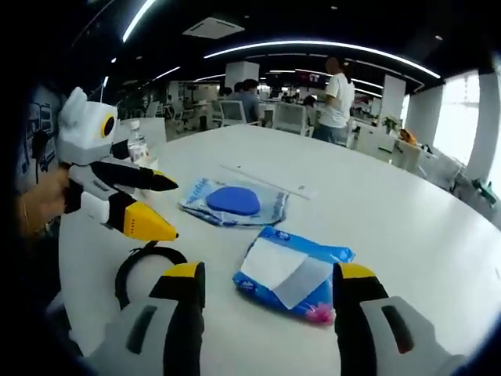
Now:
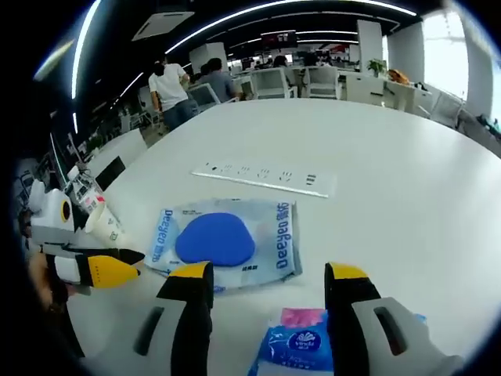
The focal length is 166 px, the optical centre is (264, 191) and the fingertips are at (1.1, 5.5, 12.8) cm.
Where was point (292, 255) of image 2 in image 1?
[281, 213]
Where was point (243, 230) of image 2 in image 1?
[255, 199]
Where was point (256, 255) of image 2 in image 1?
[260, 211]
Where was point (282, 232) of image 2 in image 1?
[278, 203]
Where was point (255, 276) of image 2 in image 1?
[257, 220]
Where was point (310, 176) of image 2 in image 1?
[301, 186]
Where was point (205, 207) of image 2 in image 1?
[232, 183]
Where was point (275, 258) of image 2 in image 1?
[271, 213]
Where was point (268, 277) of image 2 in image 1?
[265, 221]
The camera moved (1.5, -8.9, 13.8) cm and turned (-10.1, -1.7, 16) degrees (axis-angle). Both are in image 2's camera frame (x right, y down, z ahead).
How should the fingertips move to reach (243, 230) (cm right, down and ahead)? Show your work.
Same point in image 1: (255, 199)
Lens distortion: small
With the camera's turn undone = (255, 199) rotated by (10.1, 1.7, -16) degrees = (258, 172)
Shift in y = 172 - 230 = -58 px
Pixels from centre = 172 - 191 = -19 px
Depth = (focal length * move down - pixels from centre * move ahead) / shift = (166 * (-8.9) - (-19) * 13.8) / (-58) = (-1477.4 - (-262.2)) / (-58) = -1215.2 / (-58) = 21.0 cm
Right of the camera ≈ -2.6 cm
Down from the camera ≈ 5.1 cm
Offset = (right, down, depth) - fingertips = (-2.6, 5.1, 21.0) - (1.1, 5.5, 12.8) = (-3.7, -0.4, 8.2) cm
Between the fingers? no
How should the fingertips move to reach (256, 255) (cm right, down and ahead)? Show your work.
Same point in image 1: (260, 211)
Lens distortion: small
With the camera's turn undone = (260, 211) rotated by (10.1, 1.7, -16) degrees = (266, 182)
Shift in y = 182 - 255 = -73 px
Pixels from centre = 182 - 191 = -9 px
Depth = (focal length * move down - pixels from centre * move ahead) / shift = (166 * (-8.9) - (-9) * 13.8) / (-73) = (-1477.4 - (-124.2)) / (-73) = -1353.2 / (-73) = 18.5 cm
Right of the camera ≈ -0.9 cm
Down from the camera ≈ 7.7 cm
Offset = (right, down, depth) - fingertips = (-0.9, 7.7, 18.5) - (1.1, 5.5, 12.8) = (-2.0, 2.2, 5.7) cm
Between the fingers? no
